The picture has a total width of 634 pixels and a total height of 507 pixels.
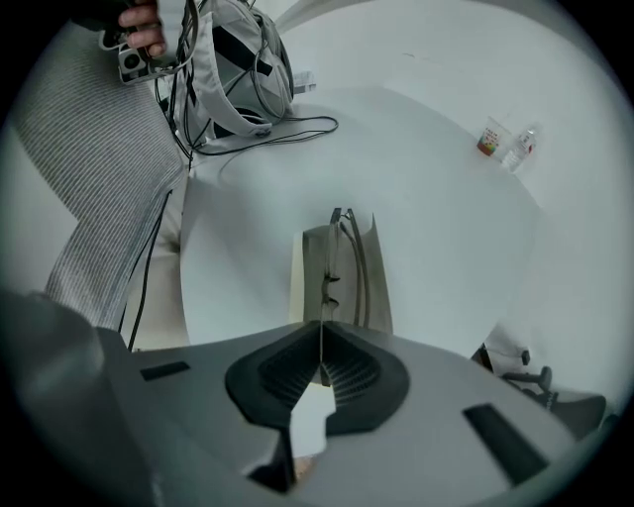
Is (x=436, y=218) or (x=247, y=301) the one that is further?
(x=436, y=218)

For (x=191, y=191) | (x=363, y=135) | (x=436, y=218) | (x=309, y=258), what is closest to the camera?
(x=309, y=258)

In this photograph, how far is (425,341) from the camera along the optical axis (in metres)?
0.133

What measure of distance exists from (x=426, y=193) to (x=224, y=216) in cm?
35.3

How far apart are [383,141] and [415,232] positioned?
10.42 inches

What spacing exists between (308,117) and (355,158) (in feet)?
0.939

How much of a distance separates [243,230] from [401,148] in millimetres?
383

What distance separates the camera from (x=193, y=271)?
7.33 inches

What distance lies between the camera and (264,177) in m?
0.260

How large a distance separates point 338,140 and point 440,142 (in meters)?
0.330

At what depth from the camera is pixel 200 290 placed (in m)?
0.174

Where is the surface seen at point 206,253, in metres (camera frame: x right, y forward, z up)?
(-0.171, 0.198, -0.007)

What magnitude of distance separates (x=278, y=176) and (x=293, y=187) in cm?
4.7

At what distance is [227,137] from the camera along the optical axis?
0.381 metres

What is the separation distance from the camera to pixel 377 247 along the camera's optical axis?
18.3cm

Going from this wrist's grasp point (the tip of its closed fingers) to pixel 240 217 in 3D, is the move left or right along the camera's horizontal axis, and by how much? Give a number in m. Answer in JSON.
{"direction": "left", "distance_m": 0.119}

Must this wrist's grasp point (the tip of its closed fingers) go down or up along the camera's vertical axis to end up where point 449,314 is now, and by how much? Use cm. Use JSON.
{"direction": "down", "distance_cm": 2.8}

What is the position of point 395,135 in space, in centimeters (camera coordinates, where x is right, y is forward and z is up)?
(20.8, 31.9, 30.7)

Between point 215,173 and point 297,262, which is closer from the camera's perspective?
point 297,262

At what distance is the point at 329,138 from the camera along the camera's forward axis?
12.26 inches

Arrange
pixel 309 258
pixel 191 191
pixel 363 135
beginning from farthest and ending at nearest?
pixel 363 135
pixel 191 191
pixel 309 258

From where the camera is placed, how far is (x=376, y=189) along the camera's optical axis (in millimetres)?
228

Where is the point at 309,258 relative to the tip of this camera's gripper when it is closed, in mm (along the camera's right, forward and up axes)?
(-3, 57, 42)

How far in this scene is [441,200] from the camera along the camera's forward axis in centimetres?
21.6

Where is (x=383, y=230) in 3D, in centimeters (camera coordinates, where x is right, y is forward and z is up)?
(9.0, 19.5, 2.6)

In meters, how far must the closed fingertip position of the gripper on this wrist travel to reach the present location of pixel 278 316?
0.067
